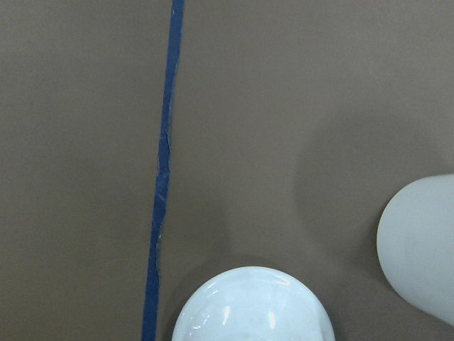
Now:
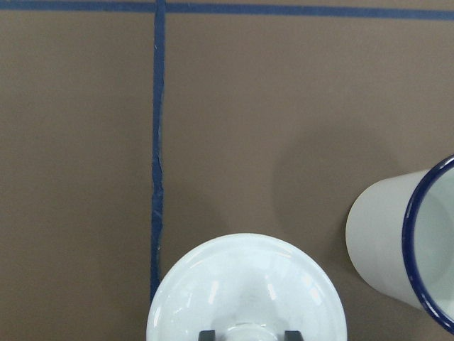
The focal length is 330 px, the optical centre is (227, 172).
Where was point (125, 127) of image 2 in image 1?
[132, 98]
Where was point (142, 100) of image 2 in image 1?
[154, 69]
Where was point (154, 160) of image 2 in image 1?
[162, 138]
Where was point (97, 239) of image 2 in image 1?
[93, 222]
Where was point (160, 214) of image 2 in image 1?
[164, 198]
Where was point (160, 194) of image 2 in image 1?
[167, 176]
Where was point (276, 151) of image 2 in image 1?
[302, 136]
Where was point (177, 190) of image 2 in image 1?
[186, 173]
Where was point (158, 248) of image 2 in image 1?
[160, 237]
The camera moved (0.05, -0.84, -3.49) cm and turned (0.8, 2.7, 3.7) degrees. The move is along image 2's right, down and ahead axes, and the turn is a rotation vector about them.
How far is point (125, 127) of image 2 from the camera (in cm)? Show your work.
Match in image 1: (132, 98)
Lens distortion: small
With the camera's turn undone = (132, 98) rotated by (-0.8, -2.7, -3.7) degrees = (111, 109)
Shift in y = 109 - 127 = -18 px
Pixels from centre = 109 - 172 = -63 px
Depth = (focal length * move down - pixels from centre * move ahead) / shift = (330 * (-0.84) - (-63) * (-3.49)) / (-18) = (-277.2 - 219.87) / (-18) = -497.07 / (-18) = 27.6 cm
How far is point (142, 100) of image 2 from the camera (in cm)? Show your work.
Match in image 1: (154, 69)
Lens distortion: small
With the camera's turn undone = (154, 69) rotated by (-0.8, -2.7, -3.7) degrees = (131, 78)
Shift in y = 78 - 100 = -22 px
Pixels from centre = 78 - 172 = -94 px
Depth = (focal length * move down - pixels from centre * move ahead) / shift = (330 * (-0.84) - (-94) * (-3.49)) / (-22) = (-277.2 - 328.06) / (-22) = -605.26 / (-22) = 27.5 cm
